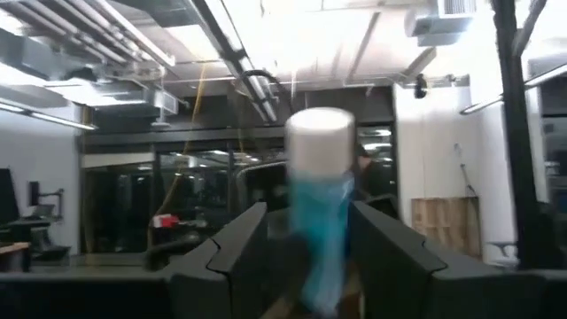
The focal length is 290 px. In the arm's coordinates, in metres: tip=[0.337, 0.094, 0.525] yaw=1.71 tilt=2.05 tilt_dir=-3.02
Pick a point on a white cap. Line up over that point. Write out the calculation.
White cap: pixel (320, 127)
Going straight down, the gripper lands at: (311, 212)
Offset right in the image ≈ 0.003 m
Offset up in the image ≈ -0.018 m, ignoring height (the point only appears above the landing spot because of the viewpoint)
Image right, in the arm's axes = (cos(yaw), sin(yaw)) = (cos(1.71), sin(1.71)) = (-0.139, 0.990)
Image up, in the arm's axes = (-sin(yaw), cos(yaw)) = (-0.990, -0.139)
Move = offset right × image right + offset up × image up = 0.003 × (-0.139, 0.990) + (-0.018) × (-0.990, -0.139) = (0.017, 0.005) m
New position = tip + move = (0.337, 0.094) + (0.017, 0.005) = (0.354, 0.099) m
Length of the move = √(0.017² + 0.005²) = 0.018 m
Lined up before the move (within 0.02 m)? 0.018 < 0.02, so yes
